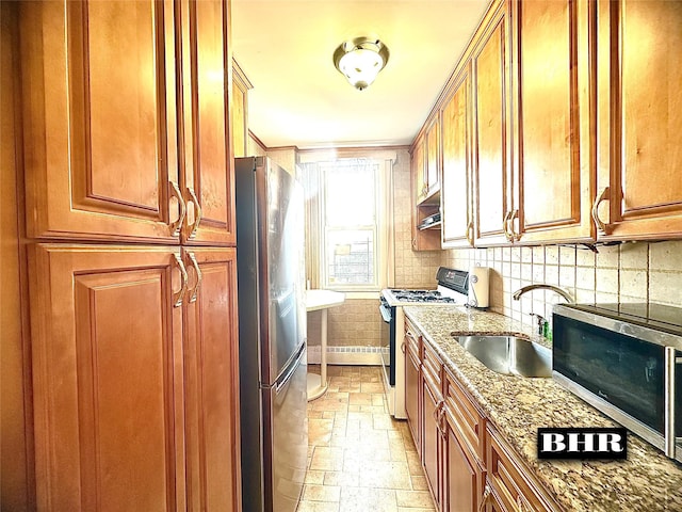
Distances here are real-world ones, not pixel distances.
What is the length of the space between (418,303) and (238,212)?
1750mm

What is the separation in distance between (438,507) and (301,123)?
304 centimetres

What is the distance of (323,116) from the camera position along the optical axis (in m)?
2.83

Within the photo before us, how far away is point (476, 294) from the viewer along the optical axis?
7.41 feet

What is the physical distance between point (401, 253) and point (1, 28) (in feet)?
11.7

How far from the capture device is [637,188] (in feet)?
2.61

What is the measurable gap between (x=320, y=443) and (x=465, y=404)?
1.61 meters

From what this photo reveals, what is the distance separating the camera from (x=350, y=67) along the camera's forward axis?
190cm

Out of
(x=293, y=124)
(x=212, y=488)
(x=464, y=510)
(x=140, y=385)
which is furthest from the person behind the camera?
(x=293, y=124)

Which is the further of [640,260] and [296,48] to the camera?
[296,48]

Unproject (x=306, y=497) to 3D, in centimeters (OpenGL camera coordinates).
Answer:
(-21, -145, -187)

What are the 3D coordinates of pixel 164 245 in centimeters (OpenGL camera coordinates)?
(-43, 2, -76)

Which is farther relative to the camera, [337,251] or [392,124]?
[337,251]

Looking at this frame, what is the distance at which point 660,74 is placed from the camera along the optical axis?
28.8 inches

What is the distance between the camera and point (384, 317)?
2953mm

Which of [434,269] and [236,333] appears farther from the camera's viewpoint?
[434,269]

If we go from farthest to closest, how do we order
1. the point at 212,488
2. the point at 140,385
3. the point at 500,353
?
the point at 500,353 > the point at 212,488 > the point at 140,385

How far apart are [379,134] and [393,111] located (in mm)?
594

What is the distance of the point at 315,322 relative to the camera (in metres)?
3.91

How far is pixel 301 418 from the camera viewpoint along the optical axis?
1.91 m

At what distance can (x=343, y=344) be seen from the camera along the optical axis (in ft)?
12.8

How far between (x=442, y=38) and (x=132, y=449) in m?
2.22

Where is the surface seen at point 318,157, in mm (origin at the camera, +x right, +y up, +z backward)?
(-276, 1188, -3750)
